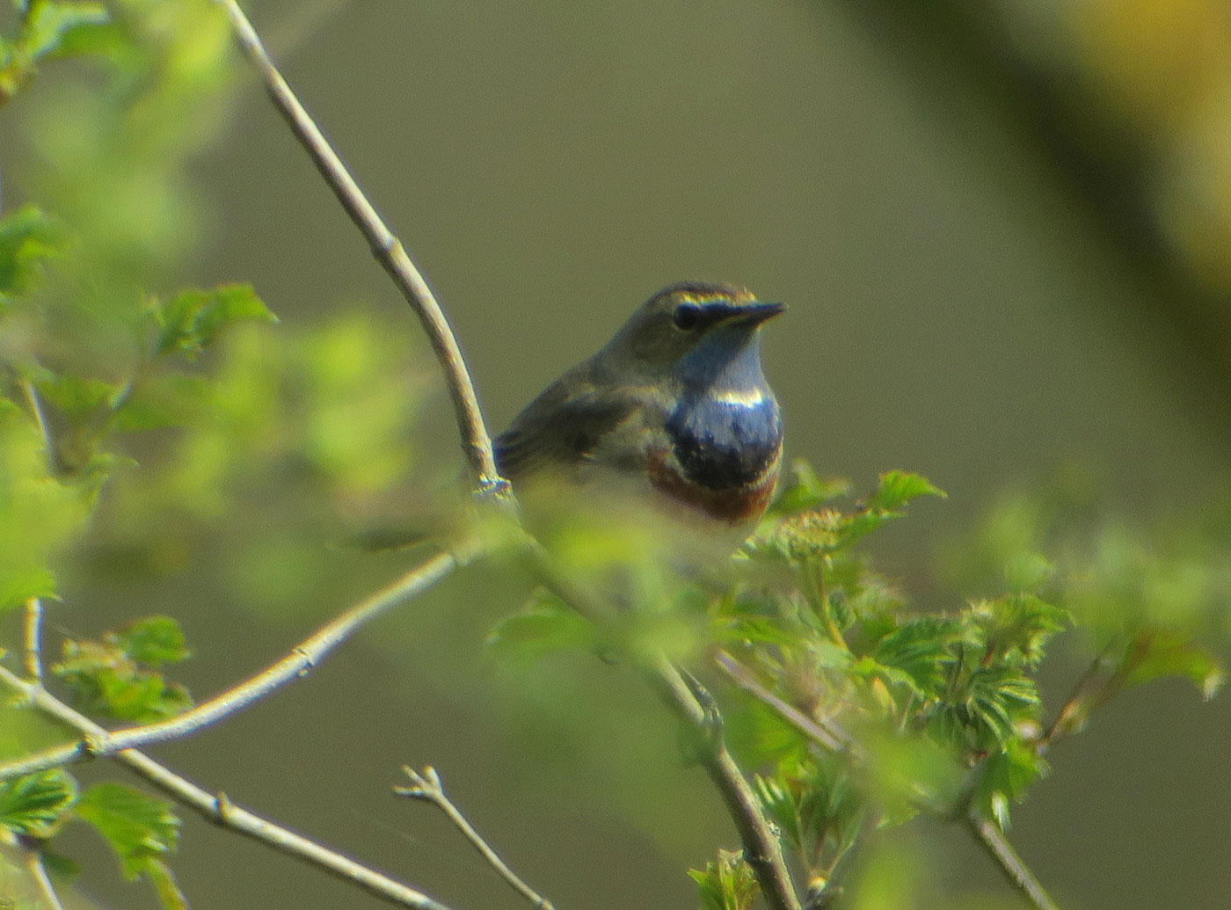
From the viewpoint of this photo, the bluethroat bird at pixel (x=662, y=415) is 50.3 cm away.
